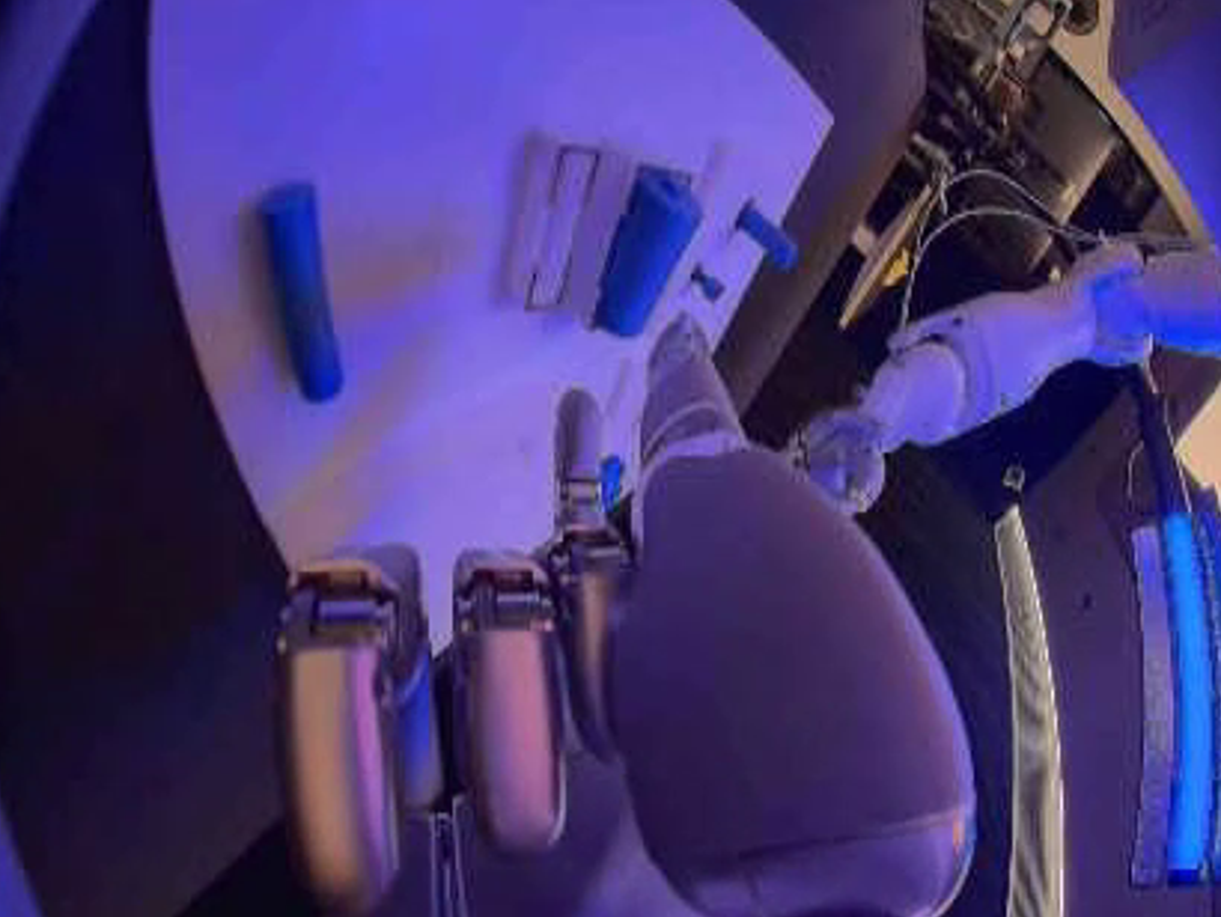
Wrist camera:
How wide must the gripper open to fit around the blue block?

0.028 m

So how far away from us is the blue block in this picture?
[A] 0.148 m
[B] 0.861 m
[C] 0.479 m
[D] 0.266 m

A

